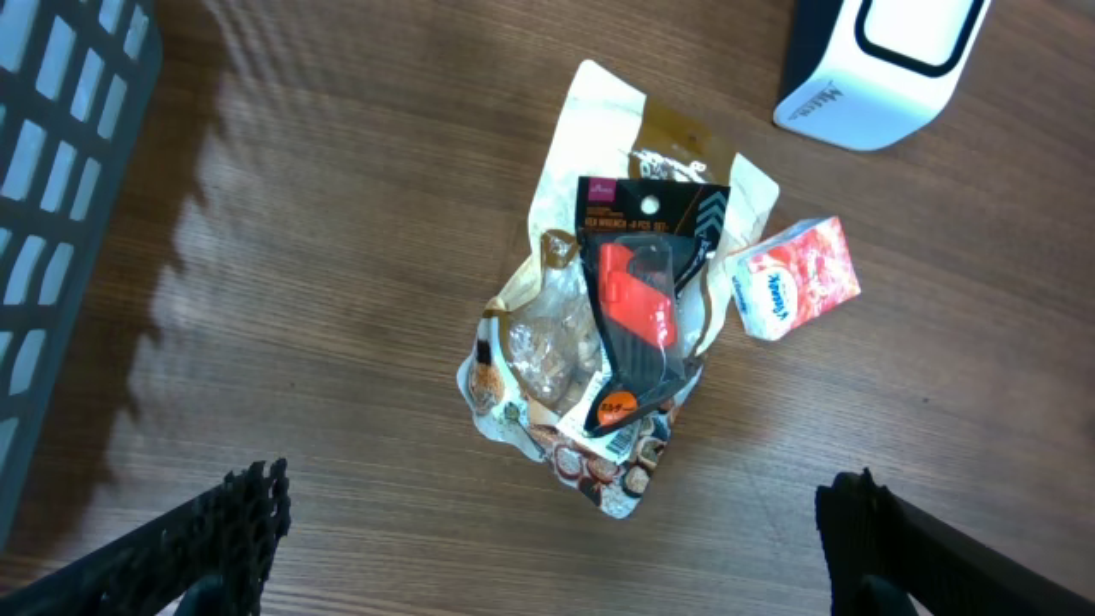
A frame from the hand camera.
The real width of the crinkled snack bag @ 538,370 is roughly 4.9 in.
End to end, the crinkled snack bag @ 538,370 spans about 8.4 in.
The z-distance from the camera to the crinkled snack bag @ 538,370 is 11.4 in.
